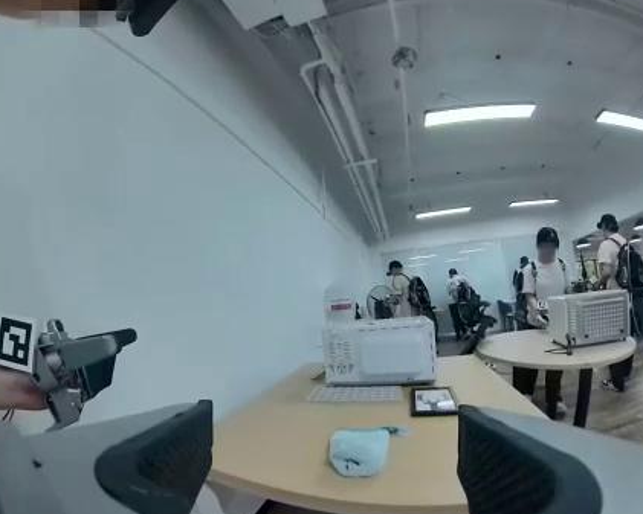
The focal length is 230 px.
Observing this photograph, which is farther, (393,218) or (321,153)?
(393,218)

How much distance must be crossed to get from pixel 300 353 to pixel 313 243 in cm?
108.7

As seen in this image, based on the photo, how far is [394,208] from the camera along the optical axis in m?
6.249

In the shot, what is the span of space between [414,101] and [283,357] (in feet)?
11.738

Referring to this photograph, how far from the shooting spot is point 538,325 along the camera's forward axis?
137.5 cm

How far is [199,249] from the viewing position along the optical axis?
36.42 inches

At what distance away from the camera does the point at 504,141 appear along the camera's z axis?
3.482 m

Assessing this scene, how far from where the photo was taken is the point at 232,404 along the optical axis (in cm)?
85.0

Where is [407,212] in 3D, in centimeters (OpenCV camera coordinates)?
(230.7, -124.3, 610.0)

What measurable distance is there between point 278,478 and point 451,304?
17.635 feet

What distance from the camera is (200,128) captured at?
40.68 inches

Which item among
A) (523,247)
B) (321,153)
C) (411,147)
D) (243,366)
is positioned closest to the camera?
(243,366)

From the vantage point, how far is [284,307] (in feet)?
4.985

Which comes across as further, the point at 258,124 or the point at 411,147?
the point at 411,147

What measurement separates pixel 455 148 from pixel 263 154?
13.063ft

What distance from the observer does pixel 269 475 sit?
0.354 meters

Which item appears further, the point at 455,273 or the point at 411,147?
the point at 455,273

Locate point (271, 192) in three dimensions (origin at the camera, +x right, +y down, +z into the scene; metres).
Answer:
(-0.355, -0.460, 1.626)

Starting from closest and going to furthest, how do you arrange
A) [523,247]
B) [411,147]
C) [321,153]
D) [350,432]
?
1. [350,432]
2. [321,153]
3. [411,147]
4. [523,247]

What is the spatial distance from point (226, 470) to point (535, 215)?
738.7cm

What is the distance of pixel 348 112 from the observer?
1972 mm

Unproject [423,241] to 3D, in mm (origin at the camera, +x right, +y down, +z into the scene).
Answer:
(2594, -436, 5629)

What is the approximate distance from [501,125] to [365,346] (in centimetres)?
450.7
